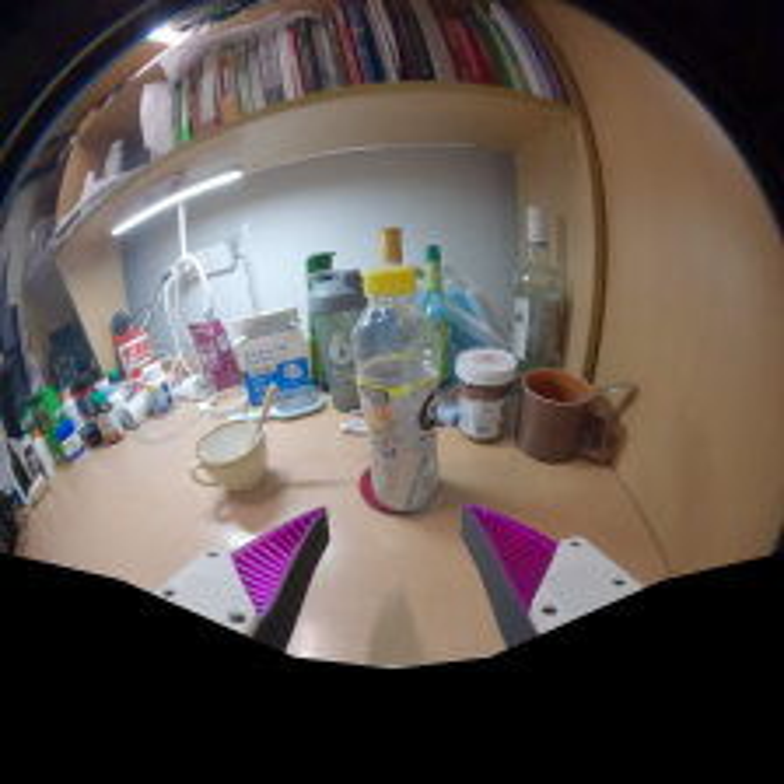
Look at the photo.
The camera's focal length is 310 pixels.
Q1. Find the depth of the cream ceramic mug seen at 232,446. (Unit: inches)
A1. 14.6 in.

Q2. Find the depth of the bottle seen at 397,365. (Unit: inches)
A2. 9.3 in.

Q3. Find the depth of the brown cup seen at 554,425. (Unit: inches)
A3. 13.3 in.

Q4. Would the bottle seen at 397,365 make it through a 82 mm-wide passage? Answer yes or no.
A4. Yes.

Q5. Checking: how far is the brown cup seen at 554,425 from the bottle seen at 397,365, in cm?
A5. 22.7 cm.

